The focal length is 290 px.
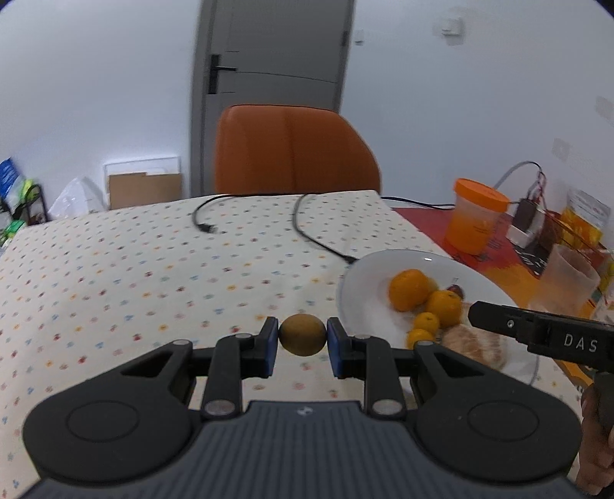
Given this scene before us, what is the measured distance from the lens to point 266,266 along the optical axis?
1.054 ft

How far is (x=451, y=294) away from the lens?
250mm

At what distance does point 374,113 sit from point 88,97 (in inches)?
61.74

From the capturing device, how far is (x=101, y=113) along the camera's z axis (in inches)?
44.05

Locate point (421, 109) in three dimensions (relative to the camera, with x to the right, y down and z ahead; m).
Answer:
(0.491, -0.616, 1.016)

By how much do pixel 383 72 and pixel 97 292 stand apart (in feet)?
4.838

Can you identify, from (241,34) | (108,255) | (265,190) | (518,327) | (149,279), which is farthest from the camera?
(241,34)

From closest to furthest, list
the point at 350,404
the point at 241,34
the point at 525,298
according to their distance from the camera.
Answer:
the point at 350,404, the point at 525,298, the point at 241,34

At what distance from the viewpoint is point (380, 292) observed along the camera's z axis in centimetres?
28.0

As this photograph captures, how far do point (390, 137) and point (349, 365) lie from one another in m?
1.353

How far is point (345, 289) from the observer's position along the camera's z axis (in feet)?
0.800

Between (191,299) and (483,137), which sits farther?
(483,137)

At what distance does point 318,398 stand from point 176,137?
62.86 inches

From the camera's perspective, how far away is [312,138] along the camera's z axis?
2.206 ft

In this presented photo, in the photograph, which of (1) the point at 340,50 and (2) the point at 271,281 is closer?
(2) the point at 271,281

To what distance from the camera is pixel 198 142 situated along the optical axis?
4.716 feet

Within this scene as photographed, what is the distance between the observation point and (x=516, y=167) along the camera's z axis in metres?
0.670

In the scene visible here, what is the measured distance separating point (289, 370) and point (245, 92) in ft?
5.148

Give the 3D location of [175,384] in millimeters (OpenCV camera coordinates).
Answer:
(-36, 36, 69)

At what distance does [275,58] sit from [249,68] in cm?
16.0

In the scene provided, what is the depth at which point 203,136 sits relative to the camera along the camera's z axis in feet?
4.683

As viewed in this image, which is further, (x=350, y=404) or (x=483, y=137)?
(x=483, y=137)

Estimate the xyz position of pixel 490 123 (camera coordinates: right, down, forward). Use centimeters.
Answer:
(61.8, -44.2, 72.3)
